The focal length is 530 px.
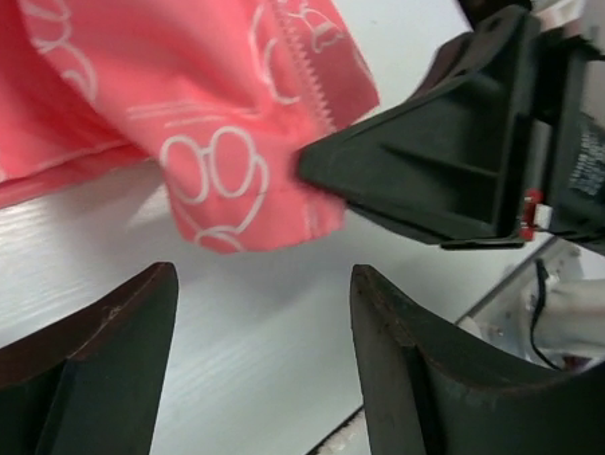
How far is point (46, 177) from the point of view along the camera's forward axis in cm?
22.7

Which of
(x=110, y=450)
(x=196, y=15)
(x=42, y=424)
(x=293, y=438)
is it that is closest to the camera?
(x=42, y=424)

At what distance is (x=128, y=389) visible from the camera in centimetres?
10.3

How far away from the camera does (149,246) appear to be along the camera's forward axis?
26.3 centimetres

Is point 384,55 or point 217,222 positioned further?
point 384,55

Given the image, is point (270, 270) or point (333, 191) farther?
point (270, 270)

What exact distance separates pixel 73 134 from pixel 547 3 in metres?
0.239

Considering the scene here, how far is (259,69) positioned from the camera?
200 millimetres

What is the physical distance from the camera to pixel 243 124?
0.661 ft

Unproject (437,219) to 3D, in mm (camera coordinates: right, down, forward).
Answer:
(56, -3, 219)

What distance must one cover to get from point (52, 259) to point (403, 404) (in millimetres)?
194

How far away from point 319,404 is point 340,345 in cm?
3.9

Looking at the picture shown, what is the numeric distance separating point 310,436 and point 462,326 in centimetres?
17.6

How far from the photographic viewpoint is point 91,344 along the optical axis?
0.289 ft

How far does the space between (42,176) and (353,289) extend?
15.8 cm

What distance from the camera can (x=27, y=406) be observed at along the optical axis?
0.064 meters

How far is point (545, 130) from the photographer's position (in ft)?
0.737

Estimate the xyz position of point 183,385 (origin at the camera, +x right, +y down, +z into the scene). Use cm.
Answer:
(-6.0, 8.0, 26.2)

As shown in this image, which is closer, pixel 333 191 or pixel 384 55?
pixel 333 191

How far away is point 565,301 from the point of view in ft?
1.498

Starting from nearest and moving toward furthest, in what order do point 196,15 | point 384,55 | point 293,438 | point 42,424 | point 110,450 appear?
point 42,424, point 110,450, point 196,15, point 293,438, point 384,55

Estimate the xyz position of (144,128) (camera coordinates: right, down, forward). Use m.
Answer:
(-0.059, -0.037, 0.192)

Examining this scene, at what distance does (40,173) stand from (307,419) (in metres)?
0.199
